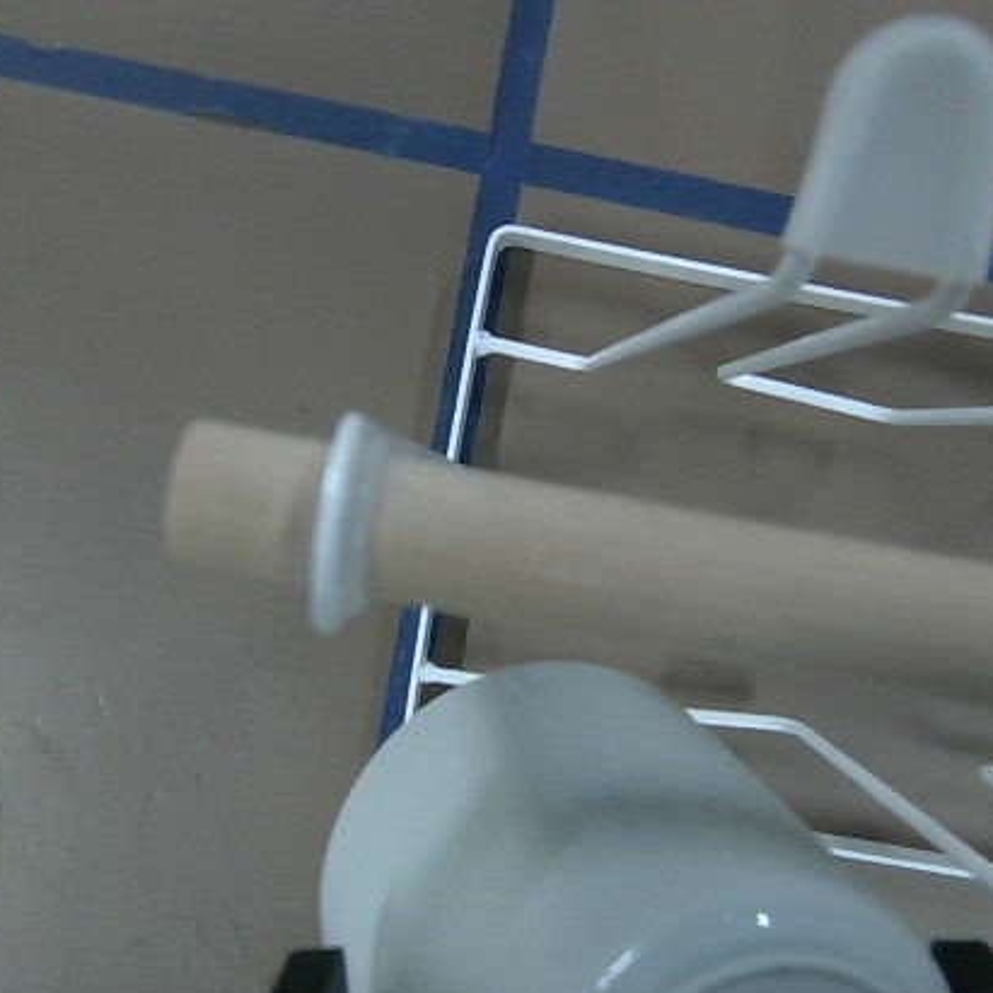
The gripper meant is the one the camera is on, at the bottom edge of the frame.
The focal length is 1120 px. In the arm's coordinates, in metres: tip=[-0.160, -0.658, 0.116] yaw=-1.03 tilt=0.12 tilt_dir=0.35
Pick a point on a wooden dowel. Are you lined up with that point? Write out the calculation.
Wooden dowel: pixel (465, 542)
Going straight down, the gripper lands at: (631, 984)
Error right in the image: about -0.018 m
Error up in the image: about 0.061 m
Image right, in the arm's axes = (cos(yaw), sin(yaw)) = (cos(-1.03), sin(-1.03)) = (0.515, -0.857)
Image up, in the arm's axes = (-sin(yaw), cos(yaw)) = (0.857, 0.515)
Move = error right * image right + error up * image up = -0.018 * (0.515, -0.857) + 0.061 * (0.857, 0.515) = (0.043, 0.047) m
Target = tip + move = (-0.160, -0.658) + (0.043, 0.047) = (-0.117, -0.611) m
Distance to move = sqrt(0.043^2 + 0.047^2) = 0.064 m
Lined up (within 0.02 m)? 0.064 >= 0.02, so no
